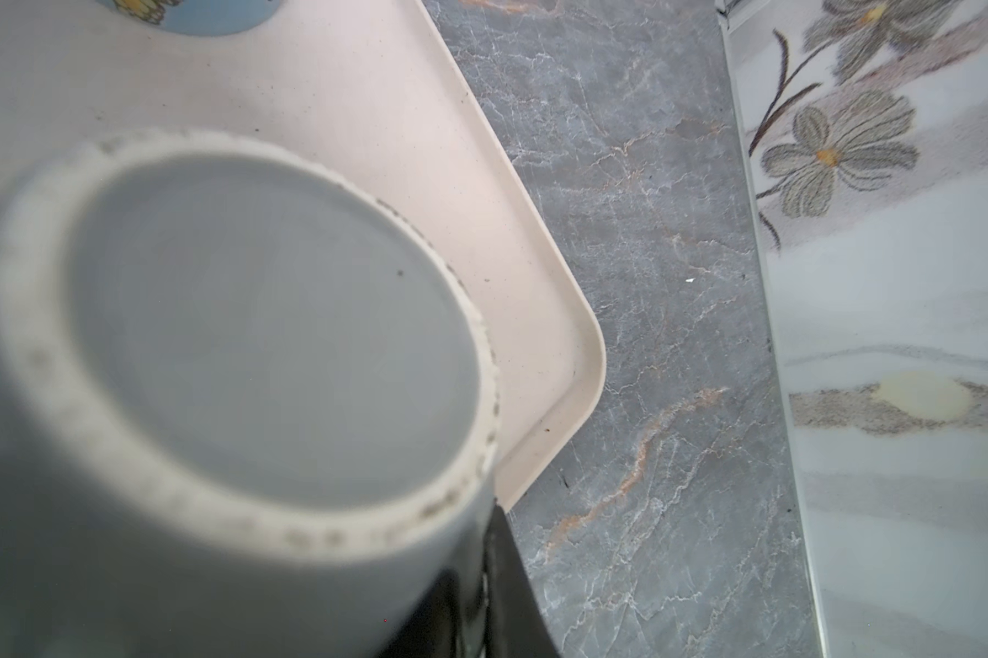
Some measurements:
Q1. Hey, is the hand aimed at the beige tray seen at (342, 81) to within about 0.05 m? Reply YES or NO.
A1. NO

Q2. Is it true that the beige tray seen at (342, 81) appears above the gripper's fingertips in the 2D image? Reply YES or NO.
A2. YES

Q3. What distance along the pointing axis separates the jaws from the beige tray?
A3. 0.129 m

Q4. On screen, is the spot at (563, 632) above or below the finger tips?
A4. below

